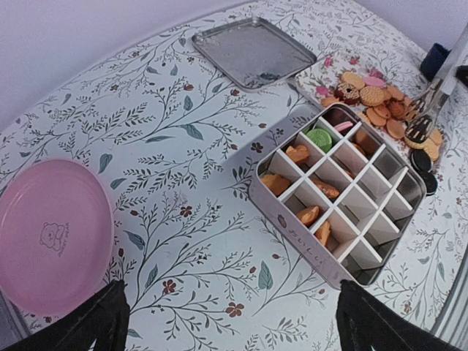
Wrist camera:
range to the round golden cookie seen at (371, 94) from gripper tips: 42.3 centimetres
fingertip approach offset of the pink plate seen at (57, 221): 14.6 centimetres
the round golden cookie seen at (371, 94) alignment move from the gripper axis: 24.5 centimetres to the right, then 4.7 centimetres up
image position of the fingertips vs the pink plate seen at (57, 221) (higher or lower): lower
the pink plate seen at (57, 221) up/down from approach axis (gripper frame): 8.2 centimetres down
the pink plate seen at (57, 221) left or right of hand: left
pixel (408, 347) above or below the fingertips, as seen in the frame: below
